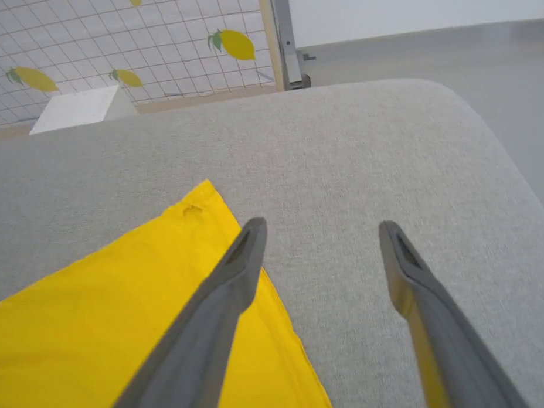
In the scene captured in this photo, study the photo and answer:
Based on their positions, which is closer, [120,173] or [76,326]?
[76,326]

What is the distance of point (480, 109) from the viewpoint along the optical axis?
77.7cm

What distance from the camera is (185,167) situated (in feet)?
1.103

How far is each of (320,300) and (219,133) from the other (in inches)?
9.29

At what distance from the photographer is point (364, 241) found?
0.250 m

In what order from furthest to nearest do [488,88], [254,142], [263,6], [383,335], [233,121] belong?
[488,88], [263,6], [233,121], [254,142], [383,335]

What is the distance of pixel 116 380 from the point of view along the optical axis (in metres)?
0.223

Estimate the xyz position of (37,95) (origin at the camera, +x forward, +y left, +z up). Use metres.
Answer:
(0.938, 0.699, 0.325)

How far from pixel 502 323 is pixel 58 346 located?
347 mm

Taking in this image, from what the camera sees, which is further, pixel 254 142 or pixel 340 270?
pixel 254 142

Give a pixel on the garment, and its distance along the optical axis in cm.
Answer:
[112,307], 25.3 cm

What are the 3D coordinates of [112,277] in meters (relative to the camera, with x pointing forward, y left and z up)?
(0.268, 0.136, -0.063)

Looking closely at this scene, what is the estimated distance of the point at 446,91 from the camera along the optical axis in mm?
372

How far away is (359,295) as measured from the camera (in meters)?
0.227

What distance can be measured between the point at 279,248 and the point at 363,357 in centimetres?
10.9

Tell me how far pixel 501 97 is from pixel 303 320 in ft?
3.212

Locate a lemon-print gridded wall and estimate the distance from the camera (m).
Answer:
[83,44], 0.806 m

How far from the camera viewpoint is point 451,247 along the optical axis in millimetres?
237

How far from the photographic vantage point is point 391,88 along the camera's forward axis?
0.376m
